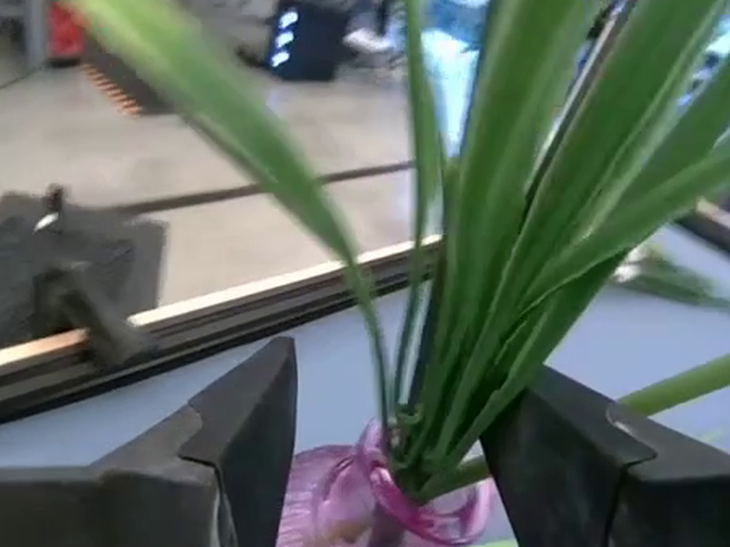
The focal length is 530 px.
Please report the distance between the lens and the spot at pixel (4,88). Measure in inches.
~83.4 inches
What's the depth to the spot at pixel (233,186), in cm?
~206.5 centimetres
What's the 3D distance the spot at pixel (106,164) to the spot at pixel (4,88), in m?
~0.707 metres
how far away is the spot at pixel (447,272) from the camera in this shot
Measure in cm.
~8.1 centimetres
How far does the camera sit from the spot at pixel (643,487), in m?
~0.056 metres
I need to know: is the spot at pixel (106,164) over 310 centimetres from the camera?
no
